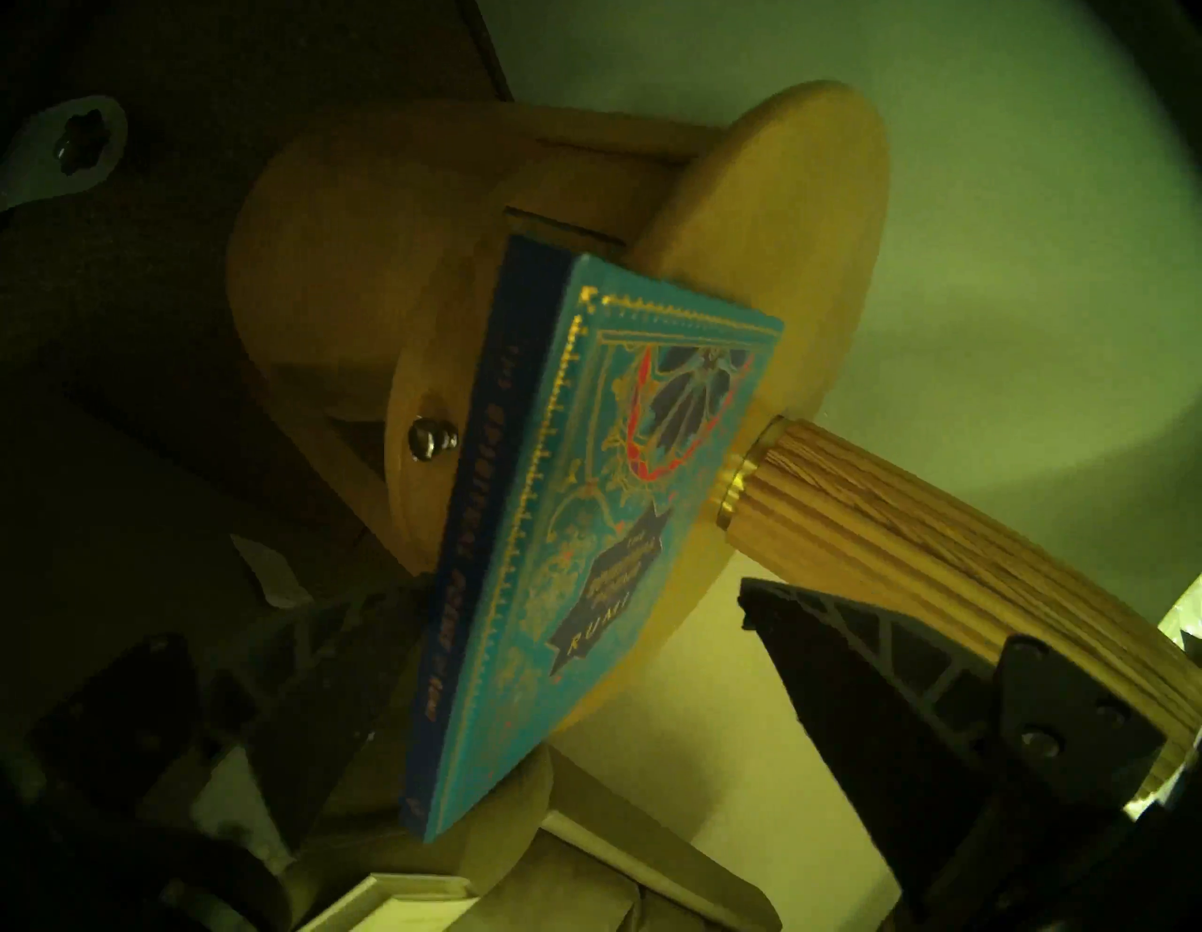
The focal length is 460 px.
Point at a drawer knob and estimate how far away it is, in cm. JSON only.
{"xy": [426, 438], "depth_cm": 19.1}
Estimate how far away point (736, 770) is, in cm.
92.3
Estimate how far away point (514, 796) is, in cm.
41.5
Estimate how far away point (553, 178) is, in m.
0.206
